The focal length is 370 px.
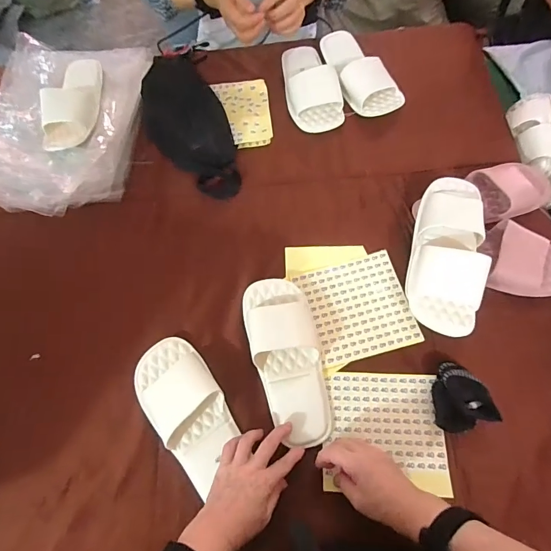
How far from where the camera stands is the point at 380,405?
21.35 inches

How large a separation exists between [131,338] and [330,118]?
551mm

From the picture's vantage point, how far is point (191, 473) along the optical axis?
51.1 cm

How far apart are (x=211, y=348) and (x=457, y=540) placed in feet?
1.250

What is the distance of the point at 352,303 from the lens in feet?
1.962

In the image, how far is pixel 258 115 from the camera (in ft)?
2.449

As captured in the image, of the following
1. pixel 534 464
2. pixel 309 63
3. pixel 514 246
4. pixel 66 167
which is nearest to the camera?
pixel 534 464

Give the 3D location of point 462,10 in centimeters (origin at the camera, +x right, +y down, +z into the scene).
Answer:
(93.0, -132.0, 185.5)

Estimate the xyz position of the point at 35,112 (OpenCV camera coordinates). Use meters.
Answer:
(-0.478, -0.324, 0.733)

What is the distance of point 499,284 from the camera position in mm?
590

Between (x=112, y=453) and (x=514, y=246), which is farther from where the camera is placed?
(x=514, y=246)

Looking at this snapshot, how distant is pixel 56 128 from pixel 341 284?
0.629 m

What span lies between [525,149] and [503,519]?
2.143ft

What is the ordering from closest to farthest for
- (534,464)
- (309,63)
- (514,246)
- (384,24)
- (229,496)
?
(229,496)
(534,464)
(514,246)
(309,63)
(384,24)

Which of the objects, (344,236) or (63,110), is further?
(63,110)

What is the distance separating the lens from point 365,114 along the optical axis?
2.392 ft

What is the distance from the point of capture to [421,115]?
0.721m

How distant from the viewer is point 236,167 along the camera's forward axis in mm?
694

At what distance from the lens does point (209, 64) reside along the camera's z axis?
80.7 centimetres

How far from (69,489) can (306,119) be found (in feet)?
2.422

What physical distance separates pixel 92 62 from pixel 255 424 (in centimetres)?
78.1

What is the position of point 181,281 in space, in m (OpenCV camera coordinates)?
(-0.155, 0.011, 0.610)

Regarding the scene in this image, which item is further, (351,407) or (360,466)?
(351,407)
